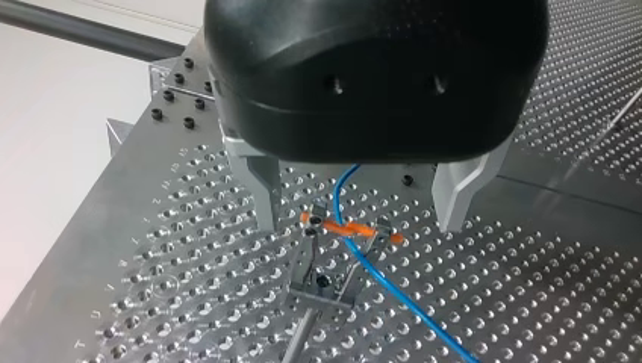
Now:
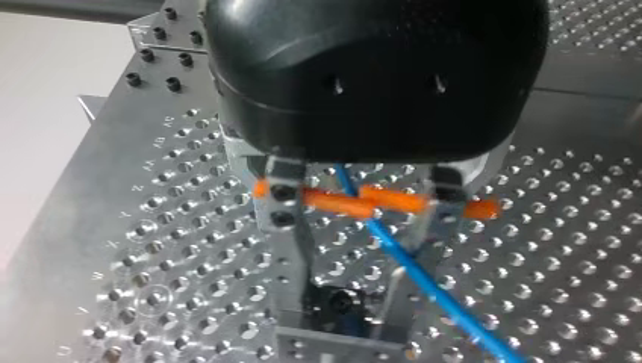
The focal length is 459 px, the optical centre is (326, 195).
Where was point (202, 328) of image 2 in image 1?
[199, 310]
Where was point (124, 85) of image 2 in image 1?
[149, 118]
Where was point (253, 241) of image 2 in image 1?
[242, 252]
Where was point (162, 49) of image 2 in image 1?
[181, 92]
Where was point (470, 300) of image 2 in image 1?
[395, 313]
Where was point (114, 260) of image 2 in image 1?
[135, 254]
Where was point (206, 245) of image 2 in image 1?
[206, 251]
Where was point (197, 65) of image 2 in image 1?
[208, 110]
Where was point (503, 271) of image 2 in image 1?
[421, 296]
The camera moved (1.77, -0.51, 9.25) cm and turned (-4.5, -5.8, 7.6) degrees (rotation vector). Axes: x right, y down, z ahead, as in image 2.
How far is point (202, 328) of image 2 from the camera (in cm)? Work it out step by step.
In image 1: (199, 310)
Lens distortion: small
Without the rotation = (199, 310) rotated by (4.5, 5.8, -7.6) degrees = (263, 283)
Shift in x = 263 - 202 = 61 px
Pixels from centre = 263 - 326 = -63 px
Depth = (focal length · move right - pixels from centre · move ahead) / shift = (459 · 1.77 - (-63) · 9.25) / 61 = (812.43 - (-582.75)) / 61 = 1395.18 / 61 = 22.9 cm
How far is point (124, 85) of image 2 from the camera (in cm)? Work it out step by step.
In image 1: (149, 118)
Lens distortion: small
Without the rotation = (149, 118) rotated by (4.5, 5.8, -7.6) degrees = (188, 105)
Shift in x = 188 - 124 = 64 px
Pixels from centre = 188 - 326 = -138 px
Depth = (focal length · move right - pixels from centre · move ahead) / shift = (459 · 1.77 - (-138) · 9.25) / 64 = (812.43 - (-1276.5)) / 64 = 2088.93 / 64 = 32.6 cm
